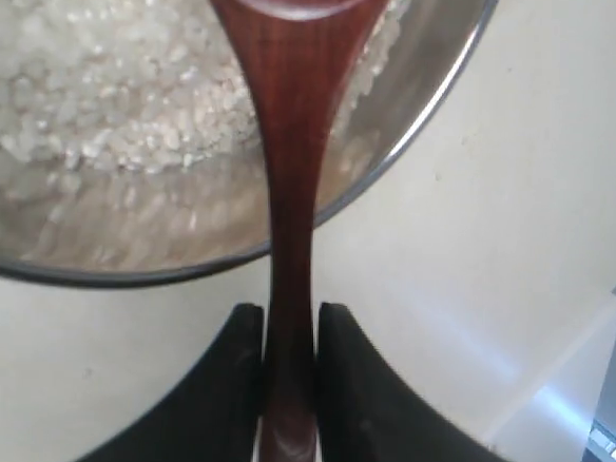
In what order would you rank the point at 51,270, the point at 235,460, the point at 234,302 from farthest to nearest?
the point at 234,302, the point at 51,270, the point at 235,460

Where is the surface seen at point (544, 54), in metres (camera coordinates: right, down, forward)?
(0.120, -0.090, 0.265)

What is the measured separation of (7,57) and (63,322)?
0.363 feet

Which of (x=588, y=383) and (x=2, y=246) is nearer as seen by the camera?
(x=2, y=246)

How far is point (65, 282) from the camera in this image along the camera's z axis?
0.089m

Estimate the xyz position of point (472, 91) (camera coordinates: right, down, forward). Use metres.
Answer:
(0.077, -0.066, 0.245)

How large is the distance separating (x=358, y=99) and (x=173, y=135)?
4.8 cm

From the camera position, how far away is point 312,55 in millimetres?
80

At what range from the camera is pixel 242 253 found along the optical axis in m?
0.114

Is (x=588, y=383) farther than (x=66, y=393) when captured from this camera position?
Yes

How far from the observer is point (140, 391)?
218 mm

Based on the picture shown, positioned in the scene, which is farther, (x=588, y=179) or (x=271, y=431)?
(x=588, y=179)

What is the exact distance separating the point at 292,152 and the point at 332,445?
0.171 feet

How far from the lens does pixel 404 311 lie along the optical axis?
0.321 meters

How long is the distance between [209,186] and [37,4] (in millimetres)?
54

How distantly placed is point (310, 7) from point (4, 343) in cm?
14.9

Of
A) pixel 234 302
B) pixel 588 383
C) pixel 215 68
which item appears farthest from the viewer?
pixel 588 383

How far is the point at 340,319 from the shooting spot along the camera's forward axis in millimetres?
109

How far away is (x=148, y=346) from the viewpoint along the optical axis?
0.206 m

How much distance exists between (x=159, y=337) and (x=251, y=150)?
0.107 meters

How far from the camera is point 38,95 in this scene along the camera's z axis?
0.316 ft

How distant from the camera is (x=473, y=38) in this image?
0.396 ft

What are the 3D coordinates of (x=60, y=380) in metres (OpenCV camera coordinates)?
(-0.089, 0.053, 0.189)
